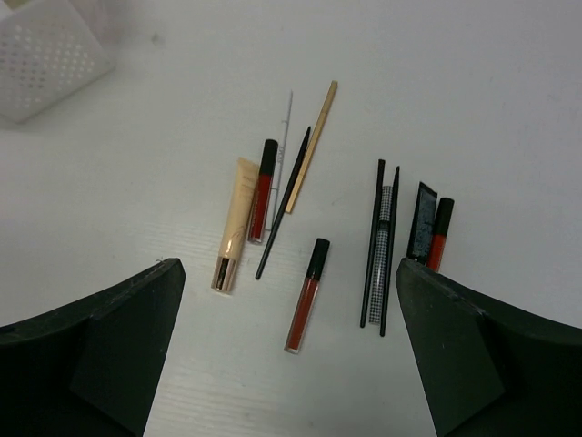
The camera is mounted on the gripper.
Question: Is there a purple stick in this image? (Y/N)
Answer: N

Question: Estimate how far from the lens the tan tube at 234,223 is. Give it in centimeters. Not visible? Then just say "none".
Answer: ~32.6 cm

Question: Where in the image do you see a black pencil, and how far from the camera (in centimeters)? Not visible? Then just say "none".
Answer: 284,202, 34.4 cm

Question: Along the direction of approach, how far does the gold stick lie ahead of the tips? Give it in centimeters. Not visible? Then just say "none".
Answer: ~20.5 cm

